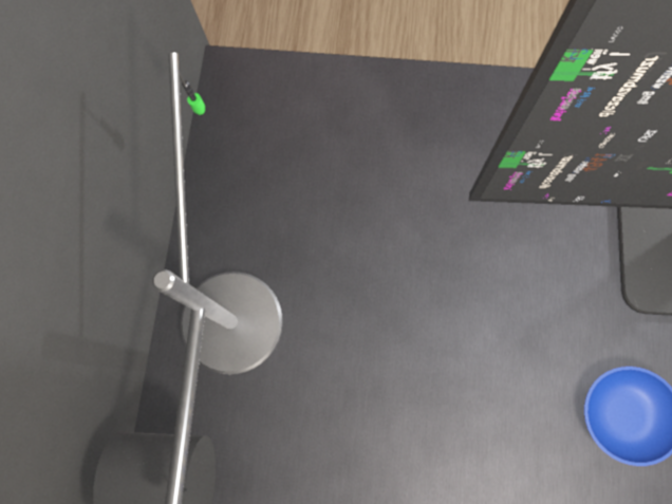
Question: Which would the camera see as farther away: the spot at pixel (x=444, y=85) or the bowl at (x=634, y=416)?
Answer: The spot at pixel (x=444, y=85), by depth.

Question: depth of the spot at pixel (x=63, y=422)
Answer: 0.539 m, roughly.

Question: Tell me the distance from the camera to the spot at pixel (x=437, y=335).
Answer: Approximately 0.728 m.

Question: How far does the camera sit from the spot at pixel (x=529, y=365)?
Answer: Somewhere near 0.716 m.

